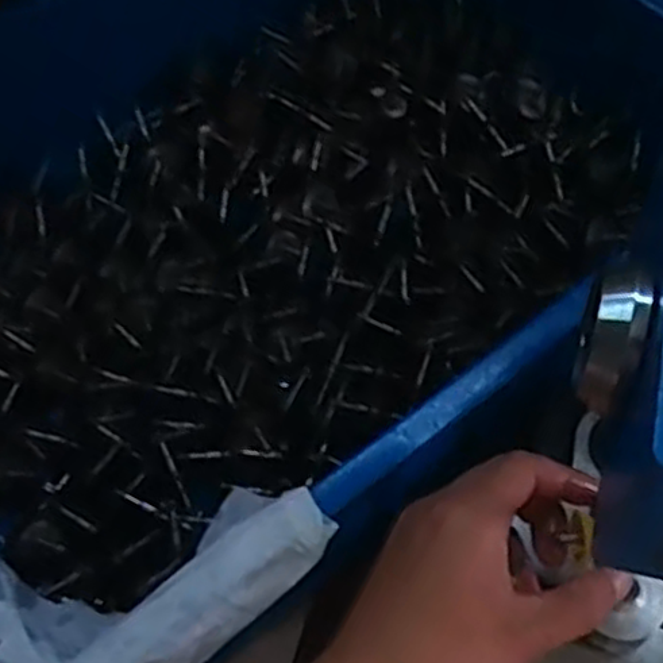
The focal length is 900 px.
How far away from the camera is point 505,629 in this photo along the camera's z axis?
327 millimetres

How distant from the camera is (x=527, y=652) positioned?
33.1 centimetres

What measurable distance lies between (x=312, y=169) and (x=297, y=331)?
0.123 m

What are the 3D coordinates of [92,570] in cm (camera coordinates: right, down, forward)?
(-12.1, 12.2, 45.1)

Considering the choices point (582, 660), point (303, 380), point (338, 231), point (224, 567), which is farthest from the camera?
point (338, 231)

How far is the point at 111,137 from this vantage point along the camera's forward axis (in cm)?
59.2

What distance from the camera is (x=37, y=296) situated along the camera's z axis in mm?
539

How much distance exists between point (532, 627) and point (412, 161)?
33.8cm

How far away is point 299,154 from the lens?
0.592 metres

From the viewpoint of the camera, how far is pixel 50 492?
473 millimetres

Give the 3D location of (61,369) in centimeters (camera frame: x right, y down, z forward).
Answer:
(-15.3, 2.2, 51.1)

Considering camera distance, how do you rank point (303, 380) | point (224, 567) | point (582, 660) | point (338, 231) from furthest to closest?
point (338, 231) > point (303, 380) > point (582, 660) > point (224, 567)

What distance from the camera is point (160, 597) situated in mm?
349

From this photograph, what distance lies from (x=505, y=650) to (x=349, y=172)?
346 mm

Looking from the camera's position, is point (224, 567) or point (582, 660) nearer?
point (224, 567)

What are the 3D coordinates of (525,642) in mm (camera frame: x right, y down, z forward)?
(74, 118, 330)

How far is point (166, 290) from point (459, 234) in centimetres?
18.2

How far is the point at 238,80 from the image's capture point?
0.624m

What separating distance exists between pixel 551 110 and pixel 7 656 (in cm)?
46.5

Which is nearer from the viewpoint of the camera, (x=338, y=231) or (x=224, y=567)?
(x=224, y=567)

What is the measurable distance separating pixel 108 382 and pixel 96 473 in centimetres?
5.5

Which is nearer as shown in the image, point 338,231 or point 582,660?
point 582,660

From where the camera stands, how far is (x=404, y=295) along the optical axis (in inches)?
20.90
